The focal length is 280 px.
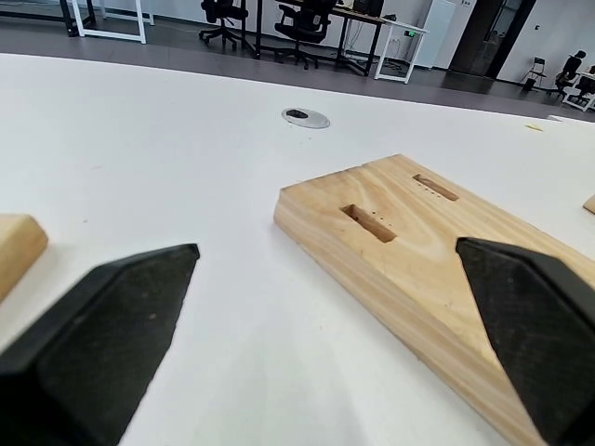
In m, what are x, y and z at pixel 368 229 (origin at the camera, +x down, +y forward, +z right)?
(-0.004, 0.179, 0.034)

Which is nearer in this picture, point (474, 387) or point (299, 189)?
point (474, 387)

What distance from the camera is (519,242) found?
19.1 cm

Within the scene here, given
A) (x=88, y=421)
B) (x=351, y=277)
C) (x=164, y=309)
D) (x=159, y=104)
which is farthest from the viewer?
(x=159, y=104)

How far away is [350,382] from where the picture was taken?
0.406 feet

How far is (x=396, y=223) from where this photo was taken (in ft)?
0.581

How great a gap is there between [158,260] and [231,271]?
3.27 inches

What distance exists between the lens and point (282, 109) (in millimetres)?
370

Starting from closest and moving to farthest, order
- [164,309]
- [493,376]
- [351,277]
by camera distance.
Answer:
[164,309] < [493,376] < [351,277]

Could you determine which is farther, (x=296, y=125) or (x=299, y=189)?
(x=296, y=125)

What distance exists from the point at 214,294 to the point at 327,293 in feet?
0.199

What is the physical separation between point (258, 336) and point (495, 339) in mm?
94

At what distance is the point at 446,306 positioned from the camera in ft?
0.433

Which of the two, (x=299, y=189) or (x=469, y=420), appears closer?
(x=469, y=420)

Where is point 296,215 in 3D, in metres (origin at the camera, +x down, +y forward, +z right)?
(-0.014, 0.175, -0.012)

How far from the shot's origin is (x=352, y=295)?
160 millimetres

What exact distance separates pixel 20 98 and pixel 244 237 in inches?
10.53

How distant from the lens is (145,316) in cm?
6.9

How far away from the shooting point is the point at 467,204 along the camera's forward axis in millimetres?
217

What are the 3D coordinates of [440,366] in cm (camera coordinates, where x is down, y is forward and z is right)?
(6.0, 13.1, 5.8)

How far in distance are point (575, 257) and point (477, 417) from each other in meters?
0.146

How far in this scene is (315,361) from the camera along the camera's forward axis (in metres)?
0.128

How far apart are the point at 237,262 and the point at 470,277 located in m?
0.119
